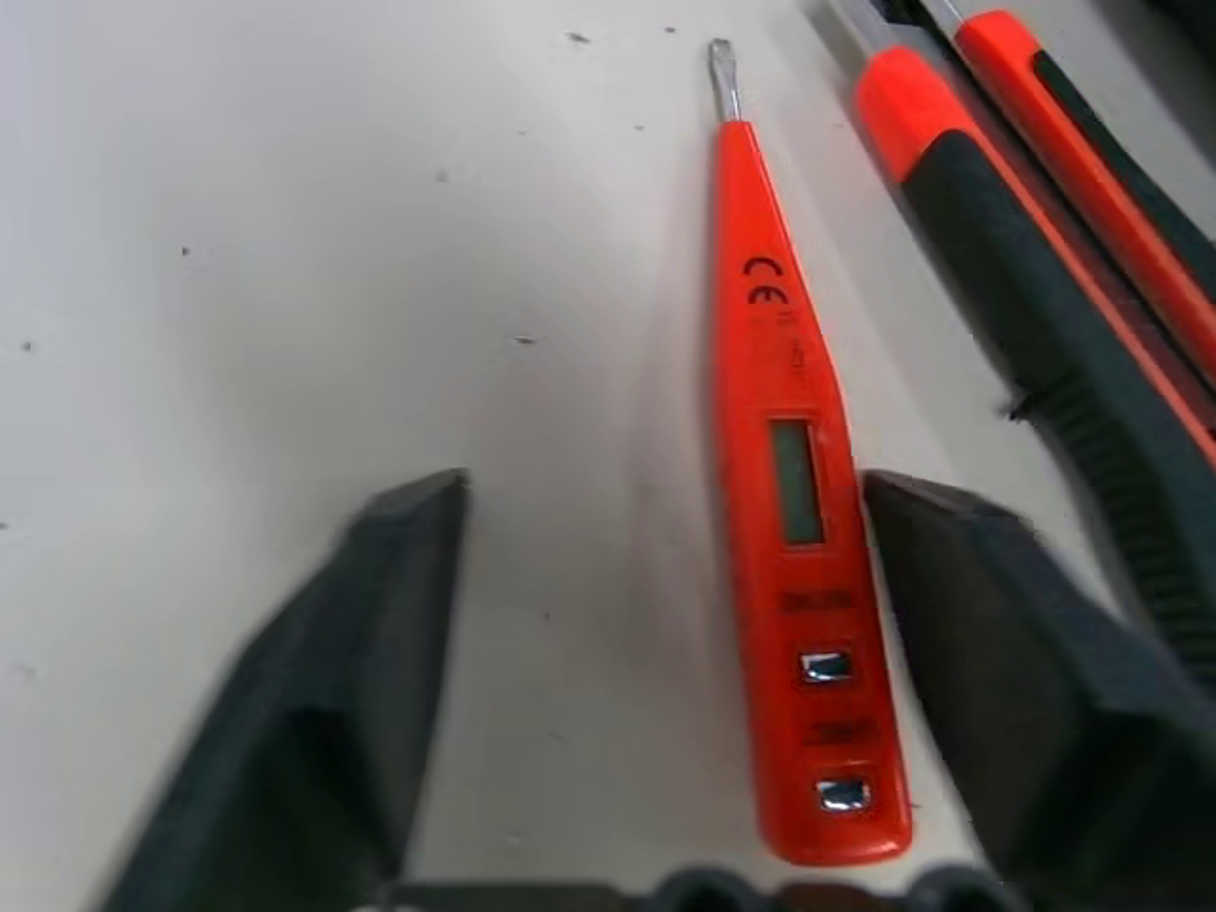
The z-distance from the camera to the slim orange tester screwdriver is 9 centimetres.
